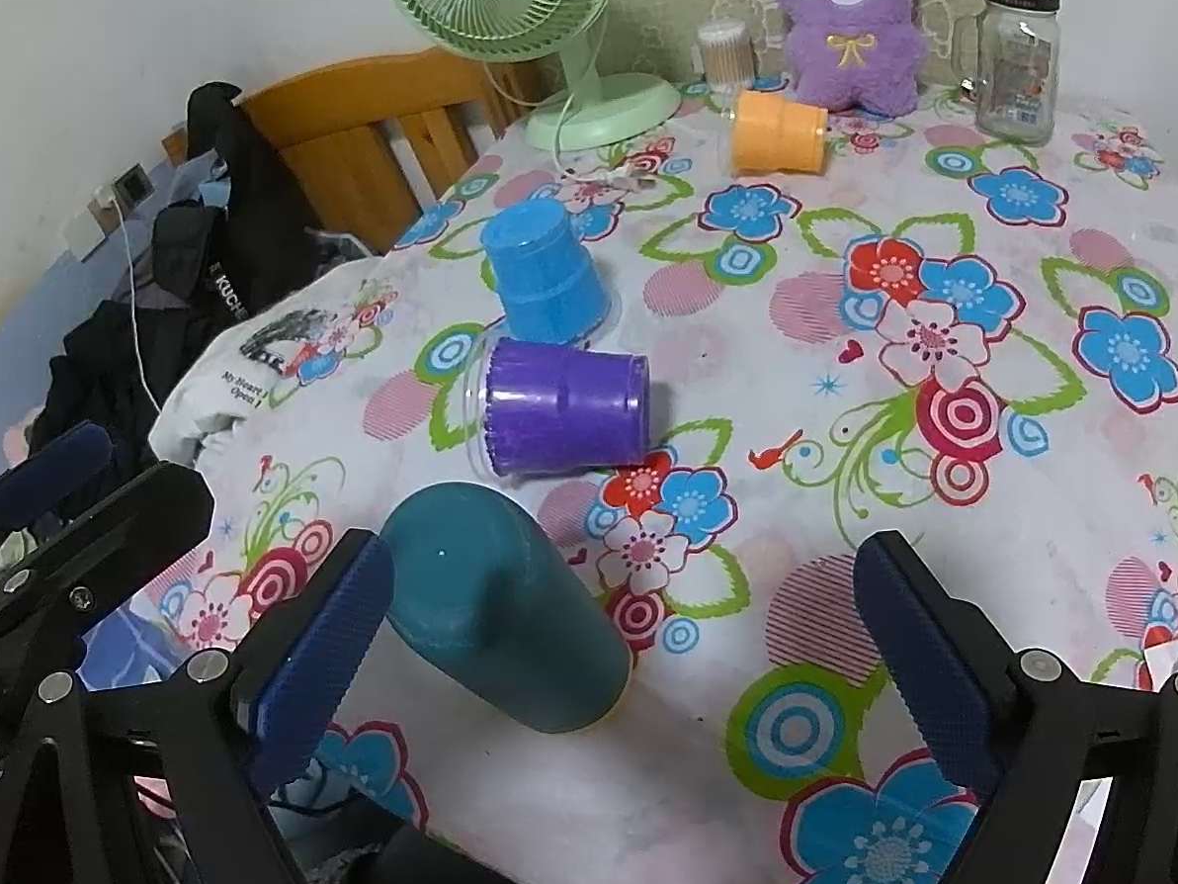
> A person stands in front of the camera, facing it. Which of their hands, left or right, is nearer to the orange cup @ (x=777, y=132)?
left
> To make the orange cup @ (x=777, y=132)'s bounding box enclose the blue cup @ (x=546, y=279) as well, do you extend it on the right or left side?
left
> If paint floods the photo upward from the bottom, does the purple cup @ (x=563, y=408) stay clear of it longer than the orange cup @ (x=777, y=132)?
no
